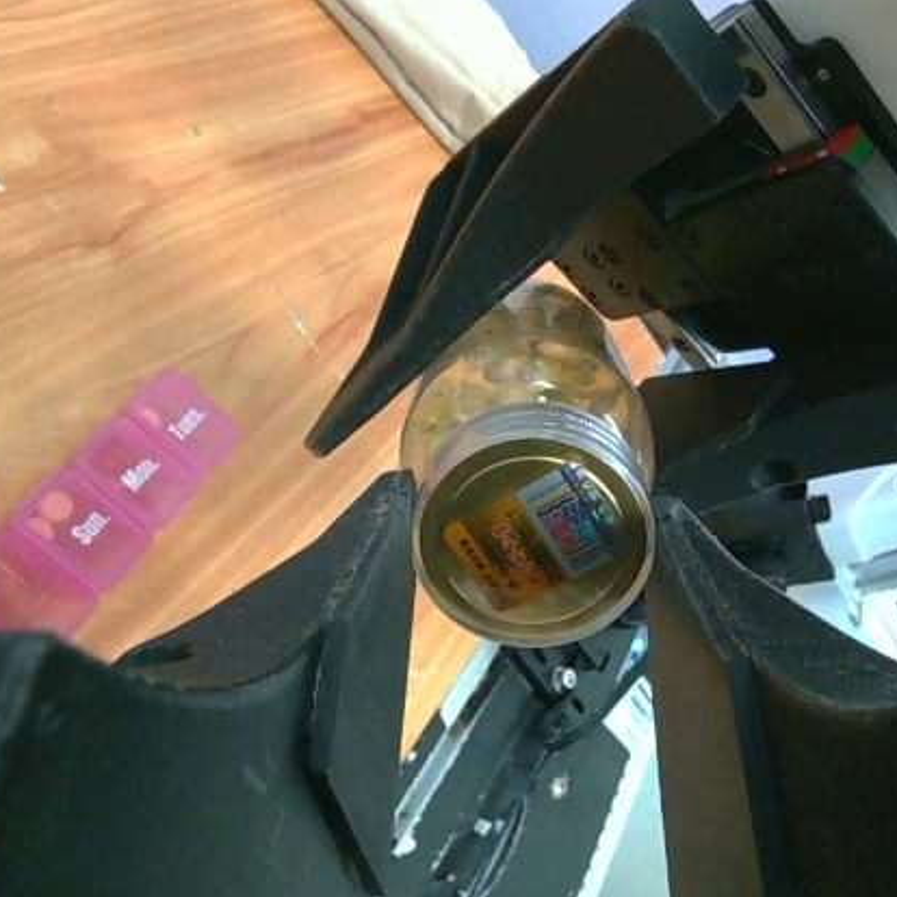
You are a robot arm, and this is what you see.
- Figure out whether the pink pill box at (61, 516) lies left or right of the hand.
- The answer is left.
